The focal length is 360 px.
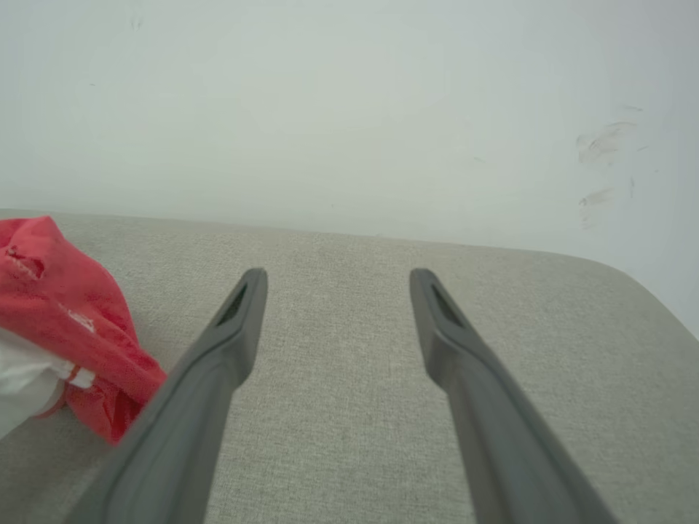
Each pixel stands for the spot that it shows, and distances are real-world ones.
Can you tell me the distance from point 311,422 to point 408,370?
0.086m

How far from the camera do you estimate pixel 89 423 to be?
20.0 centimetres

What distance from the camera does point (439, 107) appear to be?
0.541 meters

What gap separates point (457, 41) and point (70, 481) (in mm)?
621

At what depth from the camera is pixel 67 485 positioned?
0.194 metres

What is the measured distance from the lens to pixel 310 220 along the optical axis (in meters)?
0.658

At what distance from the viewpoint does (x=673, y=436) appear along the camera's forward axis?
0.827 feet

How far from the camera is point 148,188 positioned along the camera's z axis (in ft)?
2.139

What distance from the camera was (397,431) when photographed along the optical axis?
0.776 ft

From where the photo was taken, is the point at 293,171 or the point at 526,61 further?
the point at 293,171

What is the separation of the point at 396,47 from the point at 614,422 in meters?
0.507

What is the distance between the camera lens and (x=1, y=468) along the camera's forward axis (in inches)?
7.74

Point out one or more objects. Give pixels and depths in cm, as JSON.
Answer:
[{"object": "garment", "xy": [36, 290], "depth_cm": 15.4}]

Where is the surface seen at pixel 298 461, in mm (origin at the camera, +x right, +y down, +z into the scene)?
(-31, 123, 217)

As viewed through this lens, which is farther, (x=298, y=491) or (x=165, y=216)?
(x=165, y=216)

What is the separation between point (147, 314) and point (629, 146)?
2.274 feet

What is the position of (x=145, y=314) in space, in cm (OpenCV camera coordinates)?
(-18.4, 4.7, 30.7)

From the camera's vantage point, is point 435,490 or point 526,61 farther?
point 526,61
